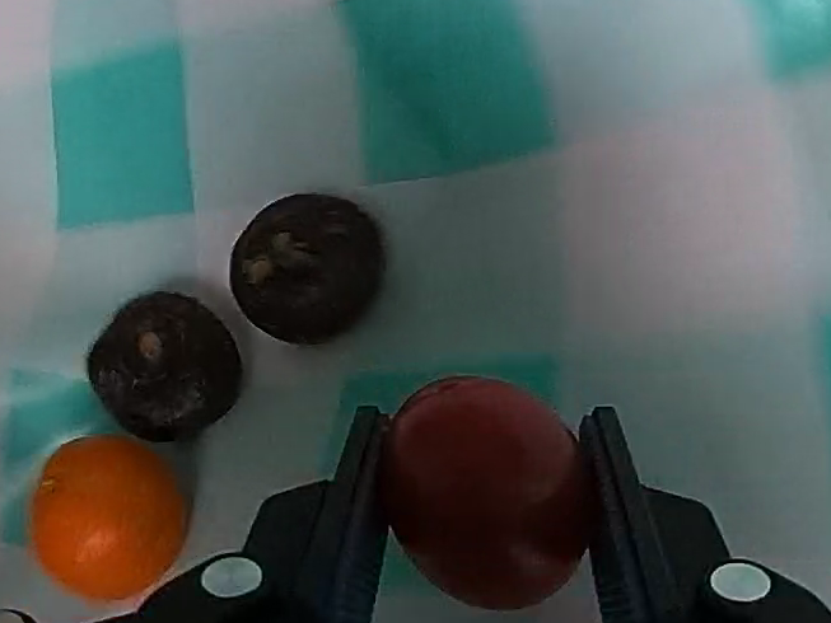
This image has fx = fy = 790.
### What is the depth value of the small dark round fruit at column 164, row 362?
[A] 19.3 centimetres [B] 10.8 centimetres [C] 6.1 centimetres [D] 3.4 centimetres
A

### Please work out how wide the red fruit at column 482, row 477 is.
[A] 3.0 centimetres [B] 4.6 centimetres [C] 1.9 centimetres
A

